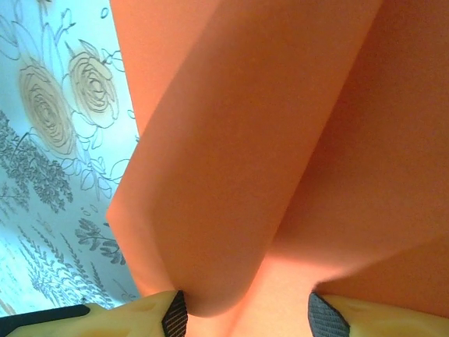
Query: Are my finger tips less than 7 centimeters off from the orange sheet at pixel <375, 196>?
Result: yes
